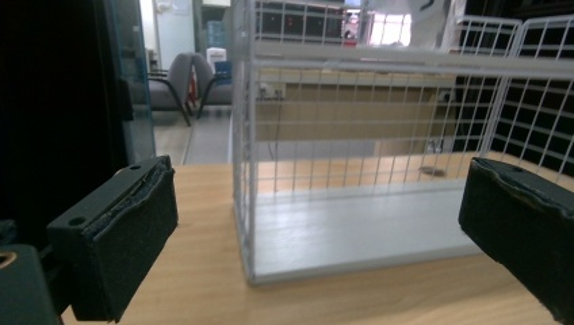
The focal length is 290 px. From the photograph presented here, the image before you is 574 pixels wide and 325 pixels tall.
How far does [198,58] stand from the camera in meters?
3.521

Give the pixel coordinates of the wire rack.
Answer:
(378, 168)

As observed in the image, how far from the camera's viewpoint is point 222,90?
3.608m

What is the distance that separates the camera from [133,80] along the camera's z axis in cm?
151.5

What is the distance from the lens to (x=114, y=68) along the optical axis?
119.6 cm

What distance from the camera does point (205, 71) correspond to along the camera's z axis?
3579mm

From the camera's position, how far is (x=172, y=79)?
3298 mm
